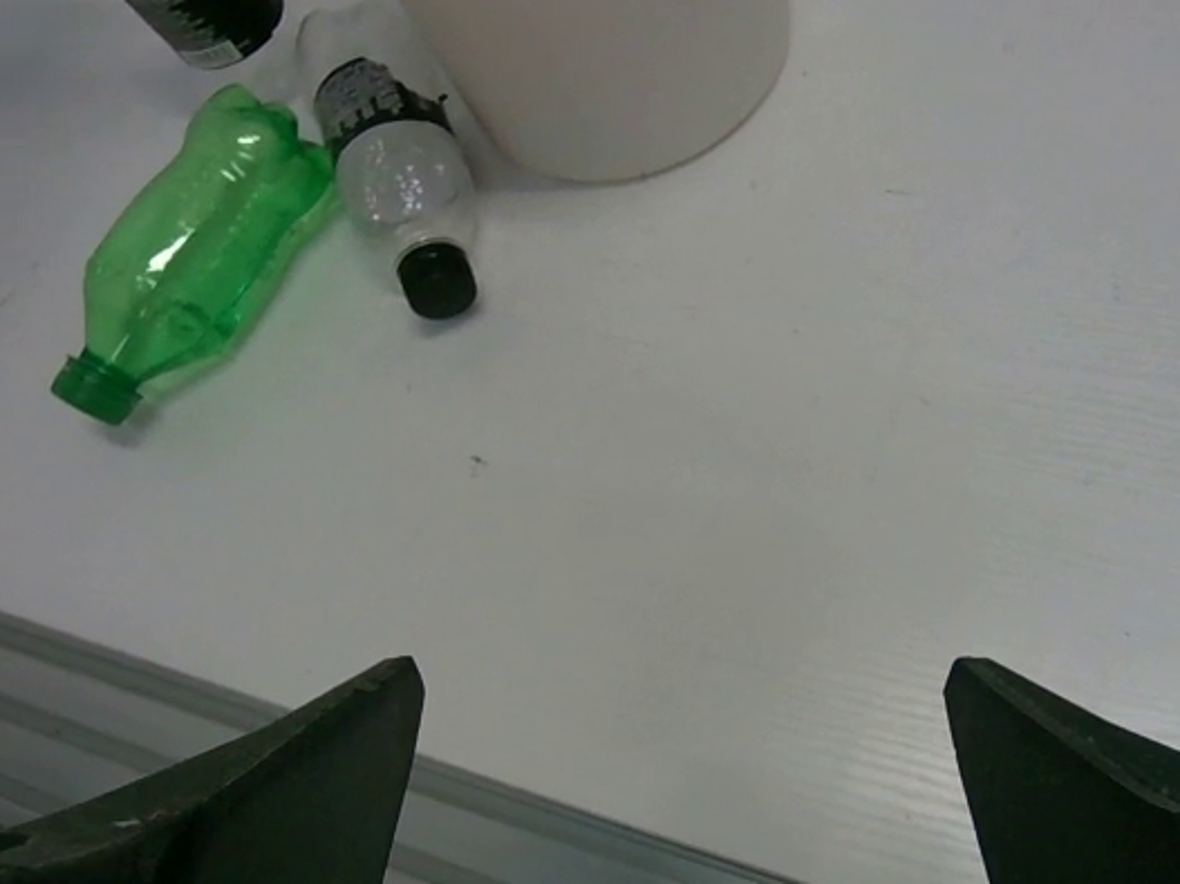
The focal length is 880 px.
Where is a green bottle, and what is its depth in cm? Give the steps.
Position in the image: (184, 271)
Endpoints: (82, 411), (295, 123)
Span in pixels = √((295 - 82)² + (411 - 123)²) = 358 px
Real span ≈ 15.7 cm
Distance = focal length × real span / span in pixels = 880 × 15.7 / 358 = 38.6 cm
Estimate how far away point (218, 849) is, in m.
0.09
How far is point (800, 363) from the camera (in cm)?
34.3
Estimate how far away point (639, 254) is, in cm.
37.7
